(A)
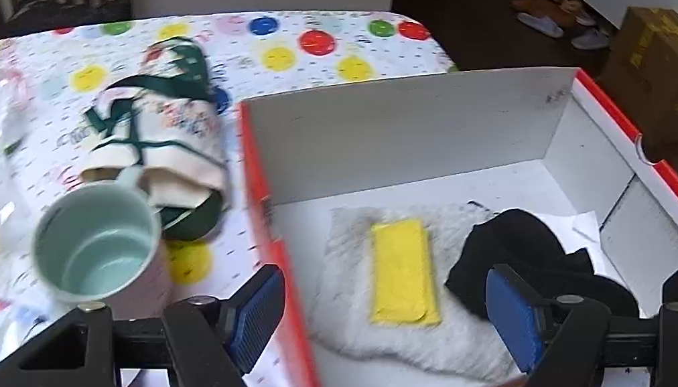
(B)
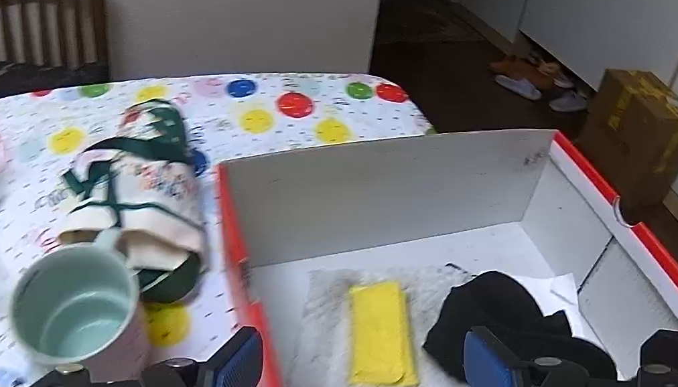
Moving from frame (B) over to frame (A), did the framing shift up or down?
down

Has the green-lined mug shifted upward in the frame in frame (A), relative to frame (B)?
yes

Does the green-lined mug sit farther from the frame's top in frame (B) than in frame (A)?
yes

